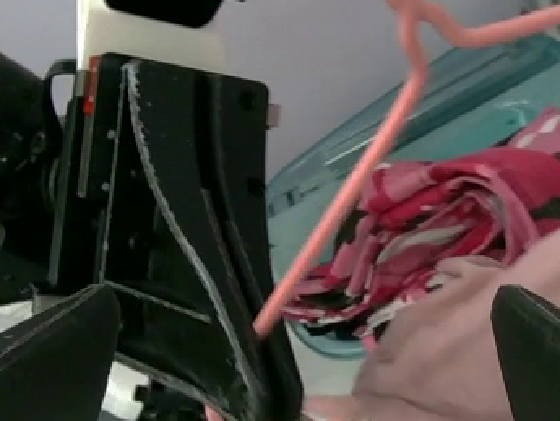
Measured from the camera, pixel [328, 306] is 55.4 cm away.
The actual distance between pixel [301, 25] and pixel [507, 5] is close to 23.5 cm.
Between pixel [301, 25] and pixel [504, 195], the object deeper in the scene is pixel [301, 25].
